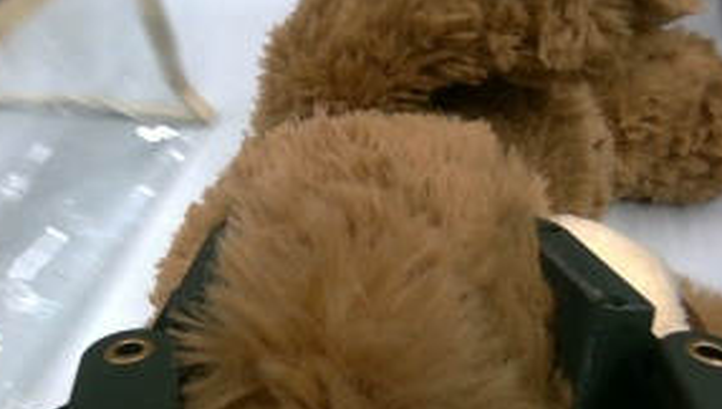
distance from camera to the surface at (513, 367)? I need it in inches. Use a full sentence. As far as I can tell, the surface at (513, 367) is 3.1 inches from the camera.
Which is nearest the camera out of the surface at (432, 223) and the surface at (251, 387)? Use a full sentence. Comparing the surface at (432, 223) with the surface at (251, 387), the nearer to the camera is the surface at (251, 387).
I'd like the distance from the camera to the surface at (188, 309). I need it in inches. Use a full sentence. Seen from the camera, the surface at (188, 309) lies at a depth of 3.1 inches.
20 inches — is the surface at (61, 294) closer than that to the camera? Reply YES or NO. YES.
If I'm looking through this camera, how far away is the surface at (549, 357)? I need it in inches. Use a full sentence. The camera's distance to the surface at (549, 357) comes out to 3.3 inches.
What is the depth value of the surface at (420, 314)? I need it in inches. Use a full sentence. The z-distance from the camera to the surface at (420, 314) is 3.0 inches.
